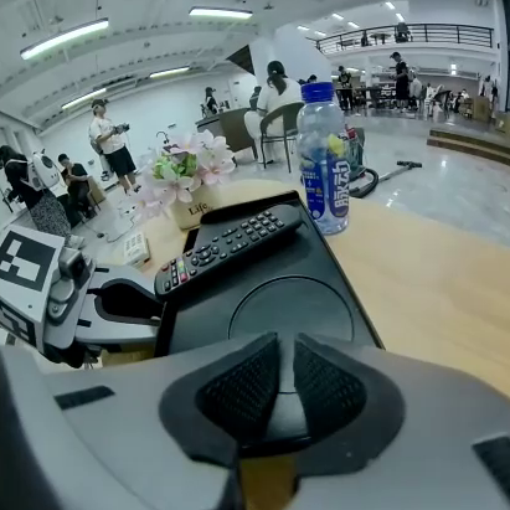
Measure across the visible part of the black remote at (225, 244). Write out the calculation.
Real size ~ 15.0 cm
Opposite edges: (155, 284), (293, 207)
Size in the image = sqrt((293 - 155)**2 + (284 - 207)**2) = 158 px
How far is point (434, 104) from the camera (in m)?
2.997
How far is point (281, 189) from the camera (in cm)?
45.8
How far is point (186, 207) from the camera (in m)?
0.358
